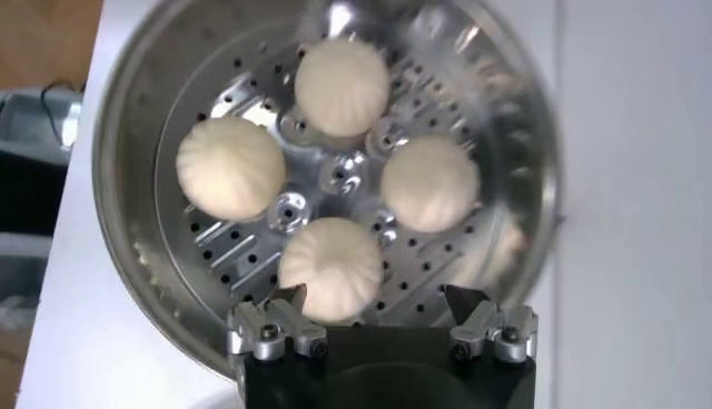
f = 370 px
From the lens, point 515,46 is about 25 cm away.
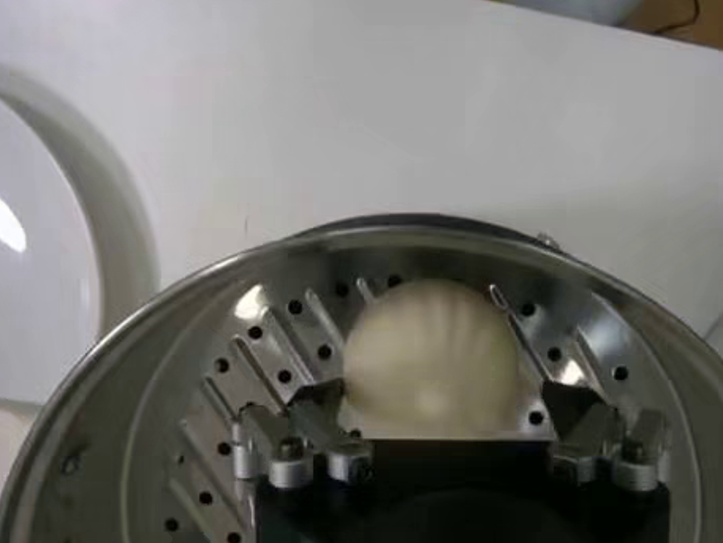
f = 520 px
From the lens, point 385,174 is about 38 cm away.
